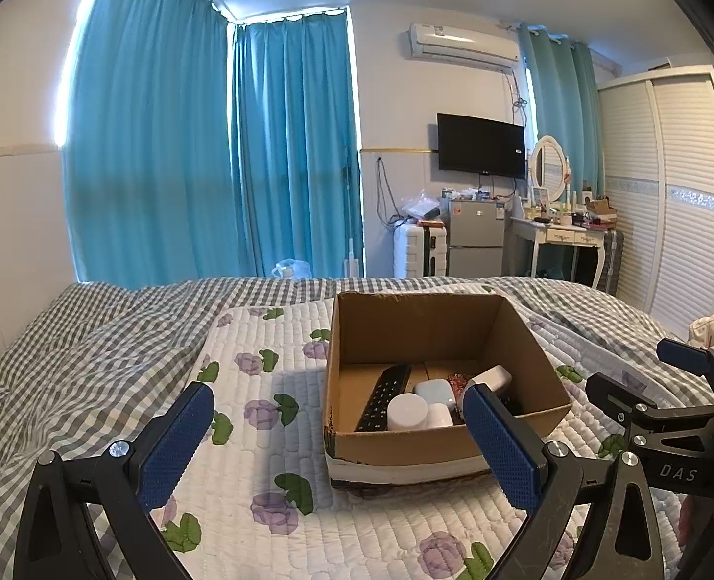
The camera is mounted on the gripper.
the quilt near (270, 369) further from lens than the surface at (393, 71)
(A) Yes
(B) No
B
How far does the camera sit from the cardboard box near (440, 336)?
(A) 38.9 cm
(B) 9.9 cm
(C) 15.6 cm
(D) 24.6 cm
A
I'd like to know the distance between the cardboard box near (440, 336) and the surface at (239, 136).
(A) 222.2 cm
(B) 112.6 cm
A
